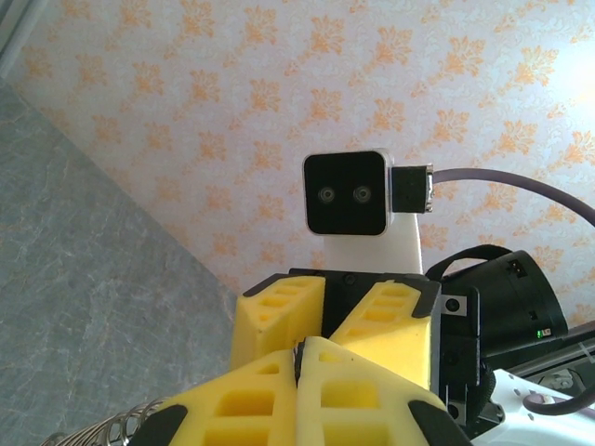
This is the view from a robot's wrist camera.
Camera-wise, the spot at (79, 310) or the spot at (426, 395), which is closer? Closer: the spot at (426, 395)
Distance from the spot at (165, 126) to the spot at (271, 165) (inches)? My estimate is 7.5 inches.
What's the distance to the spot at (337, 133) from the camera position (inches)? About 22.2 inches.
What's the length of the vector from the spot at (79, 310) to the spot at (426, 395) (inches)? It's about 19.1 inches.
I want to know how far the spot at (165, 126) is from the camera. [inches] Maybe 23.8 inches.
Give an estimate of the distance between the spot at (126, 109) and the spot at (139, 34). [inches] About 4.7 inches.
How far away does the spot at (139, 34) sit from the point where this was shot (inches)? It's roughly 21.4 inches from the lens.
